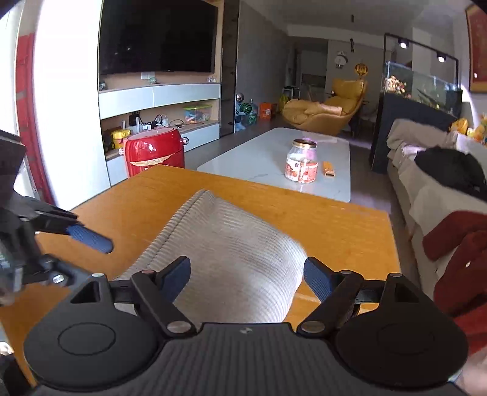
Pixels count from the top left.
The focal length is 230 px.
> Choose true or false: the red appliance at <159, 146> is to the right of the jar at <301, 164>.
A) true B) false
B
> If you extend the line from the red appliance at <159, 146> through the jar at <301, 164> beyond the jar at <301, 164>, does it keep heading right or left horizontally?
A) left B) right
B
